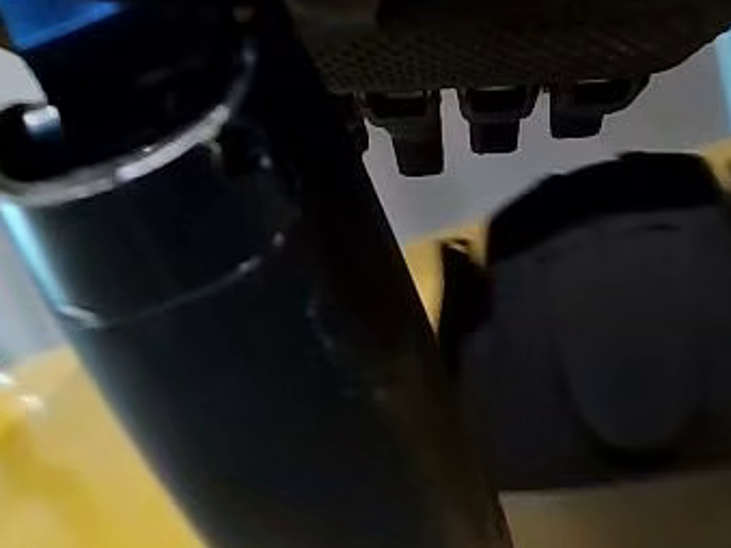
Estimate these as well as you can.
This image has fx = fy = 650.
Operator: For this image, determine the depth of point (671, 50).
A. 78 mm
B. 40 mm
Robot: A. 78 mm
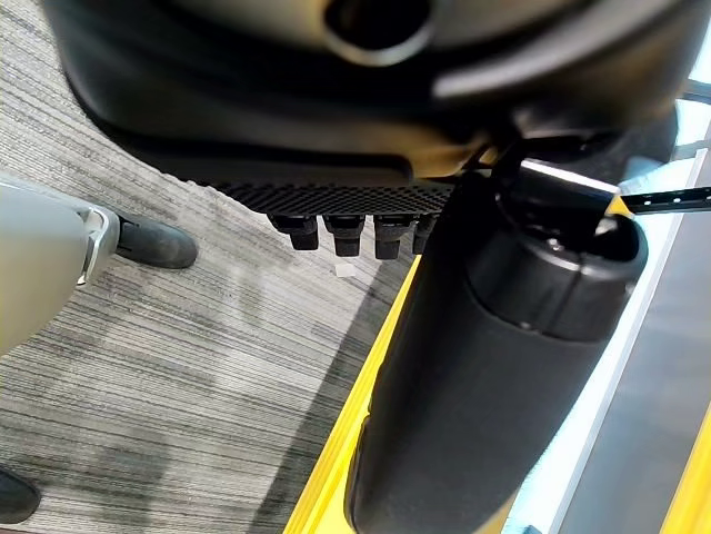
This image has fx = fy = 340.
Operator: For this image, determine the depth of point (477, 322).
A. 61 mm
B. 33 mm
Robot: A. 61 mm
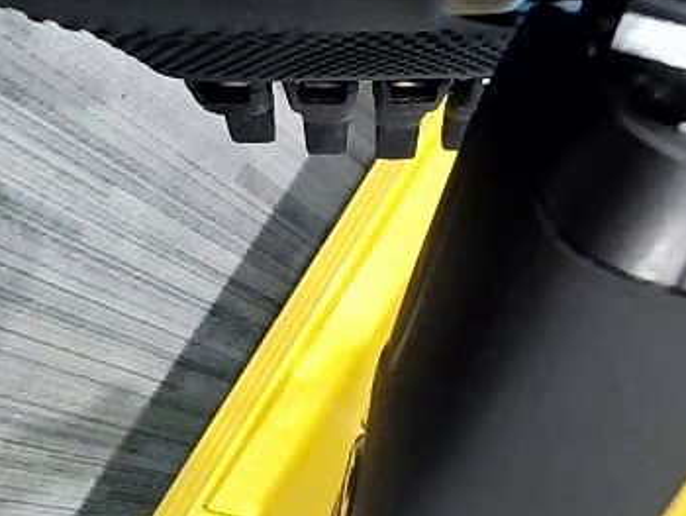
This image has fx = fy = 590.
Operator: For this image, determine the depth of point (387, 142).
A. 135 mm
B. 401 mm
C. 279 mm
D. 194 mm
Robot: D. 194 mm
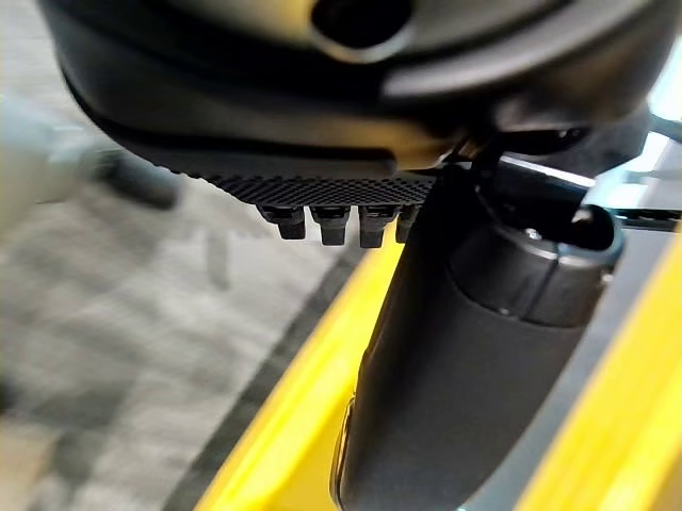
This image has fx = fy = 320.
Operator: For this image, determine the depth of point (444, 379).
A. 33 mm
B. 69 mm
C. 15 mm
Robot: B. 69 mm
